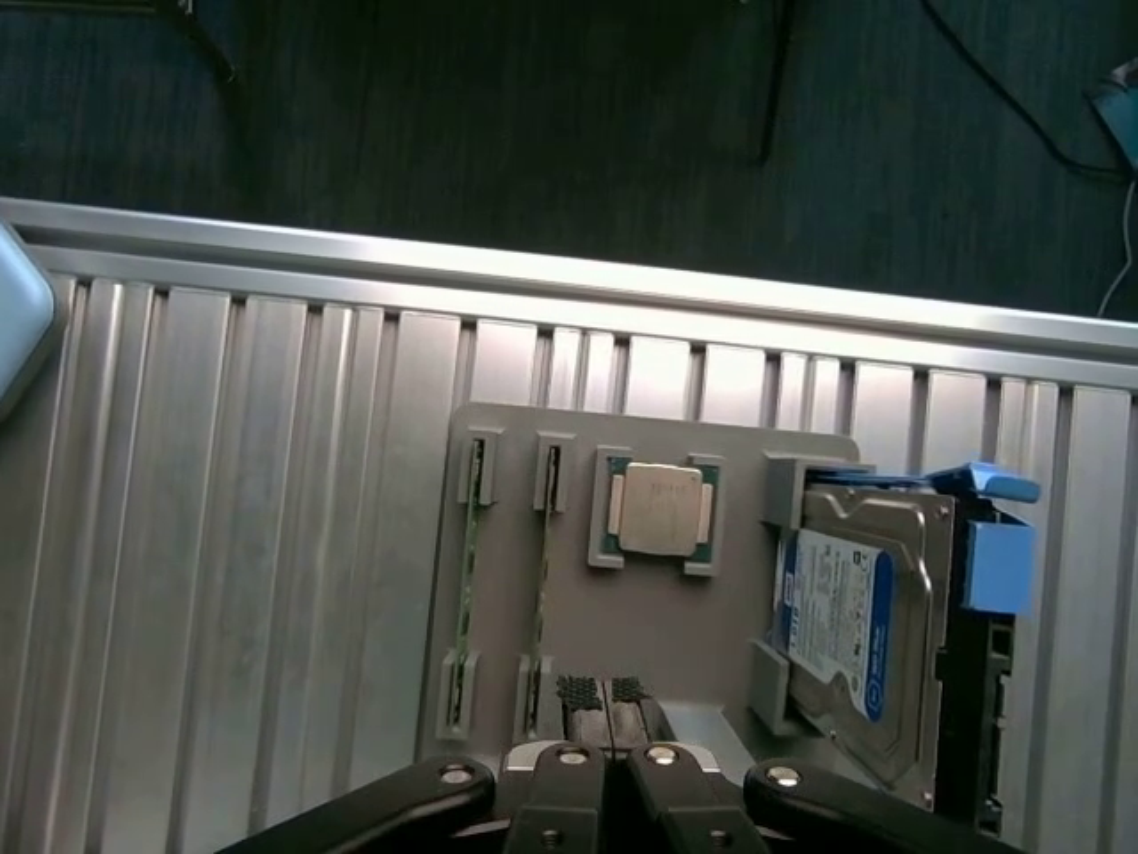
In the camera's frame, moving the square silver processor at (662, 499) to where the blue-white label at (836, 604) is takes 6.0 cm to the right, 3.6 cm down and 6.4 cm back.
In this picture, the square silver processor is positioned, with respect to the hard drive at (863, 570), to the left.
